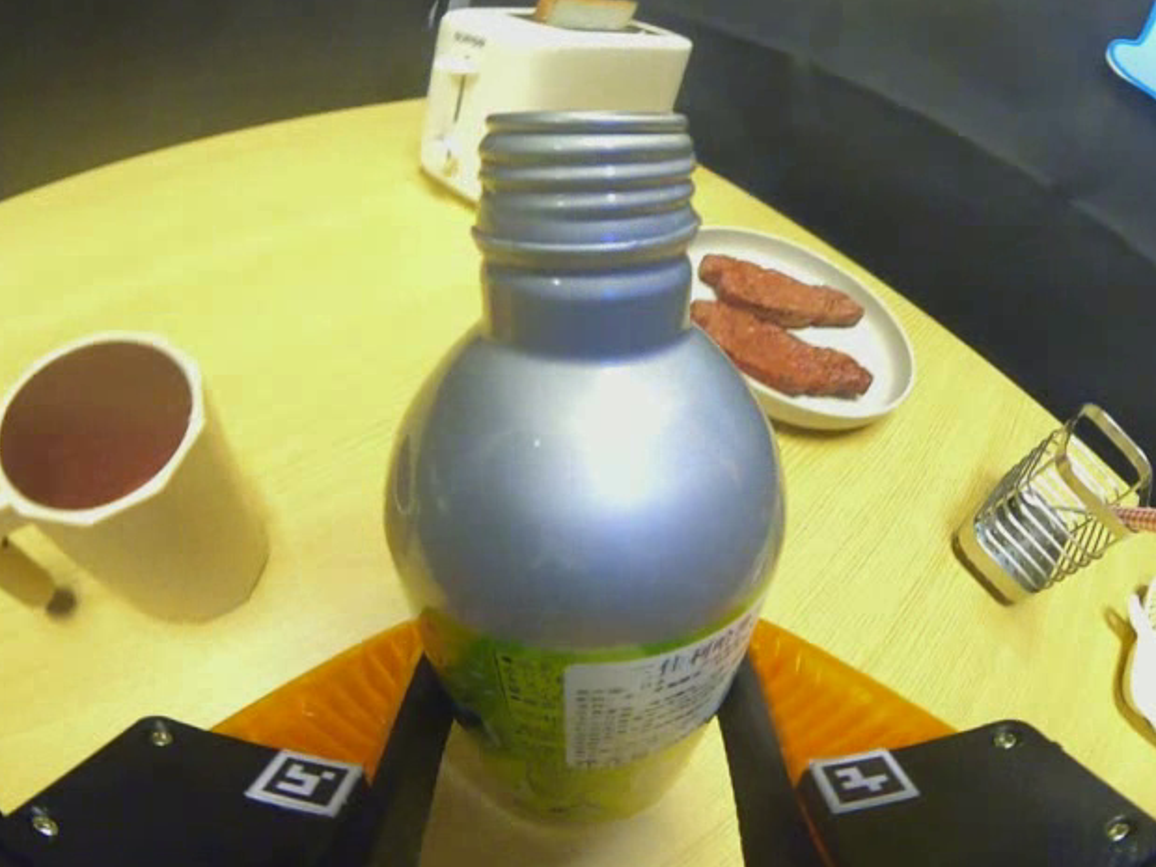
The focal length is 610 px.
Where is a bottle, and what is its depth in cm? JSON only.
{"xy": [582, 468], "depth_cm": 7.2}
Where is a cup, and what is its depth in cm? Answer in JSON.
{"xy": [118, 478], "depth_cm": 20.5}
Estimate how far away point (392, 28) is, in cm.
80.3
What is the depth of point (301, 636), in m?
0.21
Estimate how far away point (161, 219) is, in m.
0.42
